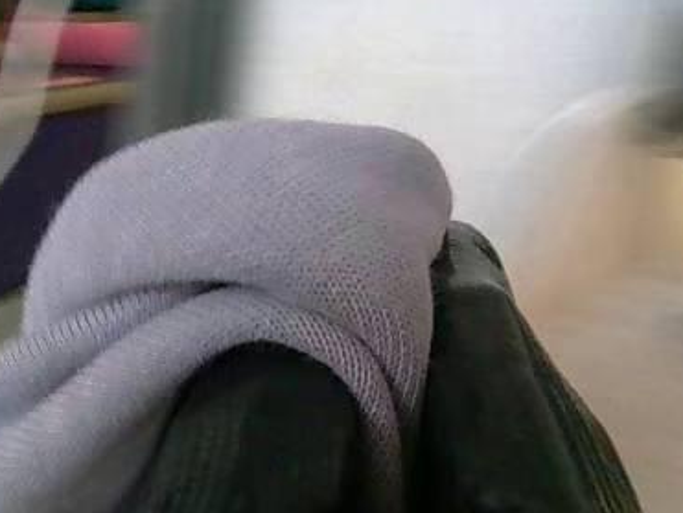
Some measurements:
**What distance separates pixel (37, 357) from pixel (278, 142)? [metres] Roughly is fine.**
Roughly 0.03 metres.

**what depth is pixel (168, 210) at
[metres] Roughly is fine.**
Roughly 0.07 metres.

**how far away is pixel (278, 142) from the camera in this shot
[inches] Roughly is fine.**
Roughly 3 inches.

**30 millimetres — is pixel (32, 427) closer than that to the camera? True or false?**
False.

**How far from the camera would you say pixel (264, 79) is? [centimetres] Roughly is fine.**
Roughly 62 centimetres.

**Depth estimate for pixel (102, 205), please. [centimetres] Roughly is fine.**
Roughly 7 centimetres.

